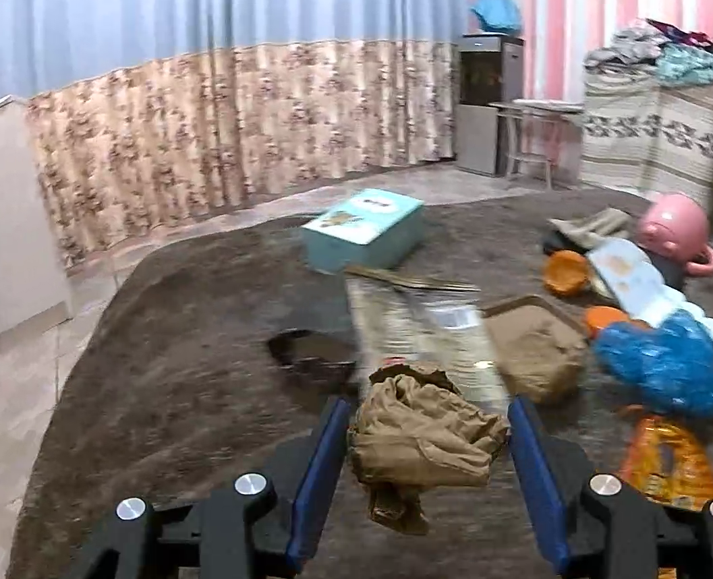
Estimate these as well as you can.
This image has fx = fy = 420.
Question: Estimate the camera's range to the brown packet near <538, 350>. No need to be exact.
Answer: 222mm

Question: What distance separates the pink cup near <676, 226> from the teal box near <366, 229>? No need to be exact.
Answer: 324mm

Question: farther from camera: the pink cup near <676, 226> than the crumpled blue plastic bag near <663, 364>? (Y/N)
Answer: Y

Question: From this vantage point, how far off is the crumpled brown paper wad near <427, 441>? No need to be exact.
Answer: 104mm

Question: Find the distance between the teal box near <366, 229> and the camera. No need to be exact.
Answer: 378mm

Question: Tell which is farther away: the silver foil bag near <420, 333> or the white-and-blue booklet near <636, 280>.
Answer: the white-and-blue booklet

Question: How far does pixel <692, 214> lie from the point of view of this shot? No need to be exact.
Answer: 333mm

